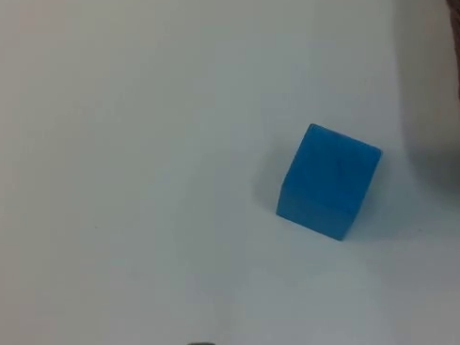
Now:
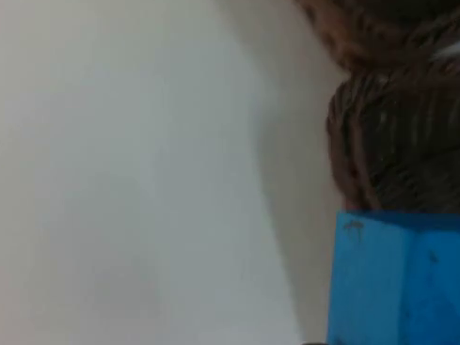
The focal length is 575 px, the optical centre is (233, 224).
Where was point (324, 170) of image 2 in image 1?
[440, 23]
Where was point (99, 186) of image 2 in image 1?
[271, 6]
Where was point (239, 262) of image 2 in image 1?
[361, 72]
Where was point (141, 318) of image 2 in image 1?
[283, 93]
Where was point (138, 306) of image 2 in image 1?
[283, 86]
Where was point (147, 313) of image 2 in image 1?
[288, 91]
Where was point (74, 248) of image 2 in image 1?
[247, 42]
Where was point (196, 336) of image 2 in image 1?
[319, 112]
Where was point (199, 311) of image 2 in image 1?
[325, 98]
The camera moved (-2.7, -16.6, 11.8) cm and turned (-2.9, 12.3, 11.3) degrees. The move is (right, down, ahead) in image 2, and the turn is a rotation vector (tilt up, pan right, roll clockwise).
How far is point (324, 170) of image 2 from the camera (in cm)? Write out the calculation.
Match in image 1: (440, 23)
Lens distortion: small
Without the rotation = (440, 23) rotated by (2.9, -12.3, -11.3) degrees = (268, -24)
Parallax in y = -24 − 170 = -194 px
Pixels from centre = -24 − 224 = -248 px
Depth = (focal length × move down − pixels from centre × move ahead) ÷ parallax = (575 × (-16.6) − (-248) × 11.8) ÷ (-194) = (-9545 − (-2926.4)) ÷ (-194) = -6618.6 ÷ (-194) = 34.1 cm
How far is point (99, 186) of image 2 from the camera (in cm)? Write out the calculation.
Match in image 1: (271, 6)
Lens distortion: small
Without the rotation = (271, 6) rotated by (2.9, -12.3, -11.3) degrees = (99, -23)
Parallax in y = -23 − 186 = -209 px
Pixels from centre = -23 − 224 = -247 px
Depth = (focal length × move down − pixels from centre × move ahead) ÷ parallax = (575 × (-16.6) − (-247) × 11.8) ÷ (-209) = (-9545 − (-2914.6)) ÷ (-209) = -6630.4 ÷ (-209) = 31.7 cm
